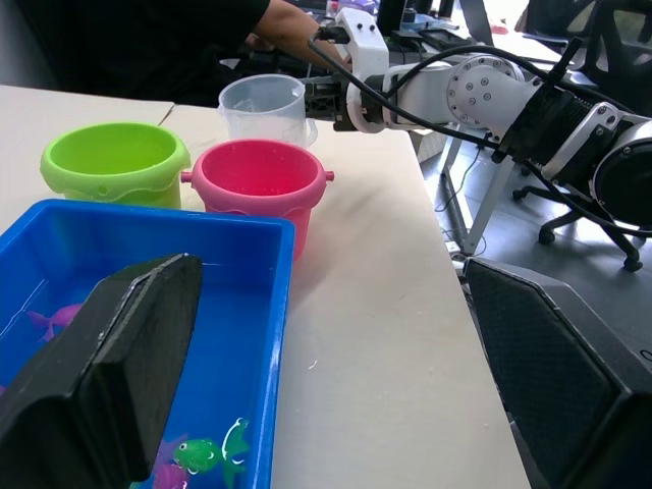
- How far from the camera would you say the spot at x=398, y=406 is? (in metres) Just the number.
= 0.278
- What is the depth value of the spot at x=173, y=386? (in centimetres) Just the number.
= 7.6
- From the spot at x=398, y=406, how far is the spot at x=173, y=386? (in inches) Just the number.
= 9.2
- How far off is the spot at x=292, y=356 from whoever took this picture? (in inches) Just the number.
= 11.9
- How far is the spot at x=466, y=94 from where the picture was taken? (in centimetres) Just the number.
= 33.3
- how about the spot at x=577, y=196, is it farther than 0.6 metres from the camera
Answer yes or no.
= No
